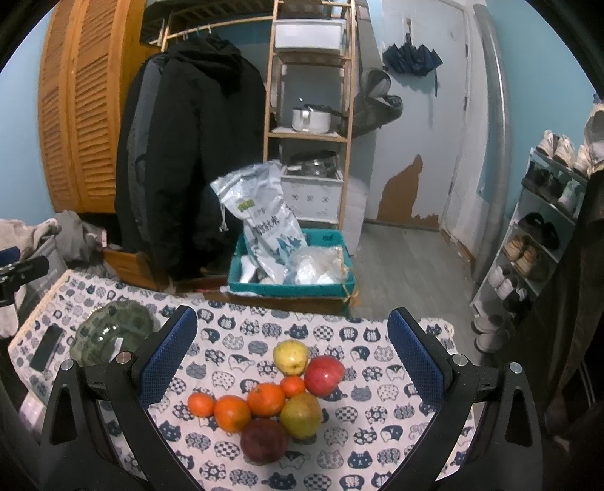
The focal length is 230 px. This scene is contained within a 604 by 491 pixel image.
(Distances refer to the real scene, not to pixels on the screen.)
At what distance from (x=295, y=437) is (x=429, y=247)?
1577mm

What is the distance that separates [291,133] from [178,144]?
379mm

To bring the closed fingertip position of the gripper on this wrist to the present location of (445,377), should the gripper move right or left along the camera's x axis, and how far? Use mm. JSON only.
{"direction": "right", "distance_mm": 51}

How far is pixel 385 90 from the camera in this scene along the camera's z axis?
0.674 m

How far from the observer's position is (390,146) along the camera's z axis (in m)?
1.403

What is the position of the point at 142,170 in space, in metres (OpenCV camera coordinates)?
(-0.455, -0.225, 0.580)

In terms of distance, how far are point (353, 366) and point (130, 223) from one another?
810 mm

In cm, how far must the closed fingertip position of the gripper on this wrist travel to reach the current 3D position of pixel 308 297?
50.9

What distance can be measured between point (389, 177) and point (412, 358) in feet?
5.483

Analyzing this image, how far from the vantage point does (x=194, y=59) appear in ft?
1.667

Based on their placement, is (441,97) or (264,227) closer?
(264,227)

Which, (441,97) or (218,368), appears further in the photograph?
(441,97)

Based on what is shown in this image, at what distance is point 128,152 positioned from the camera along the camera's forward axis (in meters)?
0.566

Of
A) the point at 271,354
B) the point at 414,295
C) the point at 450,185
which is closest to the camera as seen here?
the point at 271,354

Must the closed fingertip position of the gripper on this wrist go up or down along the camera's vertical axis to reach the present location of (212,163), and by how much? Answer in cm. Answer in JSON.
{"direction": "up", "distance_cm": 27.5}

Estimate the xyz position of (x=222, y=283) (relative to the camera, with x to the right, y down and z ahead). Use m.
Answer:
(-0.284, 0.161, 0.922)

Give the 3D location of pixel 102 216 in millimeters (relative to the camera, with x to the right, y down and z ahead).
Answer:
(-987, -147, 913)

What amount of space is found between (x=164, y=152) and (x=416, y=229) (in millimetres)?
1798

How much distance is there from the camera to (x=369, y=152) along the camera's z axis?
101.7cm

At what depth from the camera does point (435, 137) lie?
4.297 ft

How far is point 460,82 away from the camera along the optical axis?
1028mm

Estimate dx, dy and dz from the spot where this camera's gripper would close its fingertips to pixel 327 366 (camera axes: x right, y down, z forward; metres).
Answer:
(0.057, 0.162, 0.210)

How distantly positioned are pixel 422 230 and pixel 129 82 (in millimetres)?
2058

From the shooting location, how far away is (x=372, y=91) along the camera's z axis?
2.244 feet

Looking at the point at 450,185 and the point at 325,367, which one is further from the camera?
the point at 450,185

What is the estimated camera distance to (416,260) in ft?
4.430

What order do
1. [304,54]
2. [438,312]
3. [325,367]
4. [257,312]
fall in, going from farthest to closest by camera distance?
[438,312] → [304,54] → [257,312] → [325,367]
